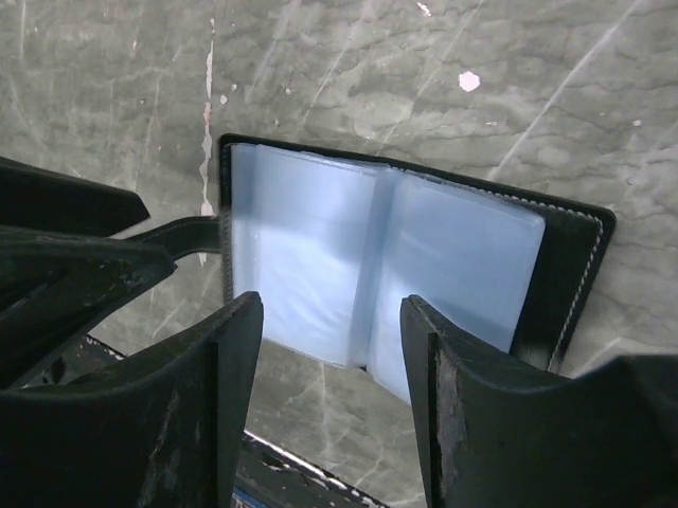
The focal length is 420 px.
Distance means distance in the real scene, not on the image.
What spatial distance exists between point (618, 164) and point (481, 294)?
6.3cm

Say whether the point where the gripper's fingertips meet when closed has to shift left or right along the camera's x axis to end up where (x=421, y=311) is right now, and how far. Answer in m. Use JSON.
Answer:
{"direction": "right", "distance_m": 0.024}

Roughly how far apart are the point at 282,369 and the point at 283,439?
0.053 metres

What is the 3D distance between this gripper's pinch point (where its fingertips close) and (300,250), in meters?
0.040

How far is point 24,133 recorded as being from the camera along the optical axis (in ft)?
0.875

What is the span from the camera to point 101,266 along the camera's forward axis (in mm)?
134

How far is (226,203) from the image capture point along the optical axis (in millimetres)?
192

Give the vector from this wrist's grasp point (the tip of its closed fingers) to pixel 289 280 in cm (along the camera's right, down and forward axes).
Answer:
(-2.3, -0.3, 4.0)

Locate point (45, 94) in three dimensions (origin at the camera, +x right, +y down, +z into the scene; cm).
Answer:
(-18.0, -9.3, 24.6)

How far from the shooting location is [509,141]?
149 mm

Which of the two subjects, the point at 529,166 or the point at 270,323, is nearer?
the point at 529,166

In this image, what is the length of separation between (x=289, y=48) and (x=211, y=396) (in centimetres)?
14.1

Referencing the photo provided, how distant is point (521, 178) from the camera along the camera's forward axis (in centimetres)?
15.1

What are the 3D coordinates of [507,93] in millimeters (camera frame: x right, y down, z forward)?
(56, -55, 145)

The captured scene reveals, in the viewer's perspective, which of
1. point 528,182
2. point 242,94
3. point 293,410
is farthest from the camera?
point 293,410

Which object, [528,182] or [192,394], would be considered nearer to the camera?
[192,394]

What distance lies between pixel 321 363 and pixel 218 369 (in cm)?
12.6

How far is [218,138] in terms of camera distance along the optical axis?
203 millimetres

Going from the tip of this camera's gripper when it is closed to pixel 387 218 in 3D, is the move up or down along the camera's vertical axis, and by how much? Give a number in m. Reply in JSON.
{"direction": "up", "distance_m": 0.030}

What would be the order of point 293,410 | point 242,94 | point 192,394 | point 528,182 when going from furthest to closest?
1. point 293,410
2. point 242,94
3. point 528,182
4. point 192,394

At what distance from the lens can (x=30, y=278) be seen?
0.398ft

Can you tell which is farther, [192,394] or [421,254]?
[421,254]

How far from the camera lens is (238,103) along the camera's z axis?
0.192 metres

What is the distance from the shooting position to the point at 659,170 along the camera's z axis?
0.437 ft

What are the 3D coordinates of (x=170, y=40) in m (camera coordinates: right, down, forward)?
(-0.084, -0.100, 0.197)

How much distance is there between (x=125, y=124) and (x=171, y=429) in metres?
0.203

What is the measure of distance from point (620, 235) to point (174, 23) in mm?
209
